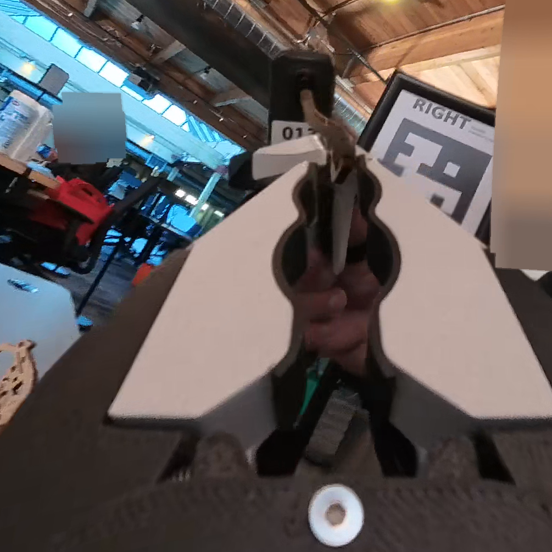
Tell me which of the surface at (365, 172) and the surface at (212, 59) is more distant from the lens. Tell me briefly.
Answer:
The surface at (212, 59) is further away.
How long would a straight line from the surface at (325, 12) to the surface at (11, 239) be? (Unit: feet) Tell me briefly.
Answer:
11.5 ft or so.
Please give distance of the surface at (365, 172) from the surface at (383, 21). (Unit: feet) Tell me briefly.
Answer:
They're about 14.9 ft apart.
Check whether the surface at (383, 21) lies at a greater depth than the surface at (11, 239).
Answer:
Yes
camera to the surface at (325, 12) distance pls
(Unit: feet) Tell me briefly.
Answer:
Somewhere near 13.5 ft.
Camera distance of the surface at (235, 238)? (Unit: feet) Tell me briefly.
Answer:
Around 0.3 ft.
